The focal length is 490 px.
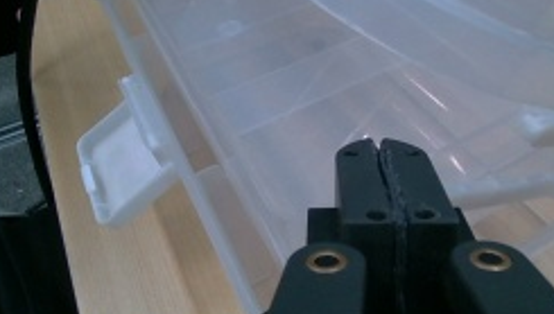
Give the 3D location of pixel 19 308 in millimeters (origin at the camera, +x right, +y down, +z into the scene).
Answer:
(-156, 93, 323)

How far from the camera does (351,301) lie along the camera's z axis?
0.06 meters

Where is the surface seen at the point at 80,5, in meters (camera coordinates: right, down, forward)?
(-0.207, -0.162, 0.547)

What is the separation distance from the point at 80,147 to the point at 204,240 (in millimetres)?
90

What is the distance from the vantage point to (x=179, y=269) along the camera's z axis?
0.30 metres

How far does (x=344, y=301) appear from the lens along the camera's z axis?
0.06 meters

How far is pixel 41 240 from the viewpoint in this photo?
39.1 centimetres

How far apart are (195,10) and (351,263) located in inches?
12.48

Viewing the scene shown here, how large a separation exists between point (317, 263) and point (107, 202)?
0.21 m

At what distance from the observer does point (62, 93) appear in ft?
1.45

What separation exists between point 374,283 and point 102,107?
0.38m

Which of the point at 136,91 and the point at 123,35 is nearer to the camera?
the point at 136,91

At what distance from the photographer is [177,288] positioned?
0.968ft

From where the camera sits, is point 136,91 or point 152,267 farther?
point 152,267

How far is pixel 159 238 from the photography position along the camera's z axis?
321 mm

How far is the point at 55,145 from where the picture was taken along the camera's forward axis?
0.40 metres

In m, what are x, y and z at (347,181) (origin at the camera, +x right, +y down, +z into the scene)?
(0.013, 0.005, 0.092)

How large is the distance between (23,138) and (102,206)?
1300 mm

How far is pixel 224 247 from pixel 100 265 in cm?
15.5

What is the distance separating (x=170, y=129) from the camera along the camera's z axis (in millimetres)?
243
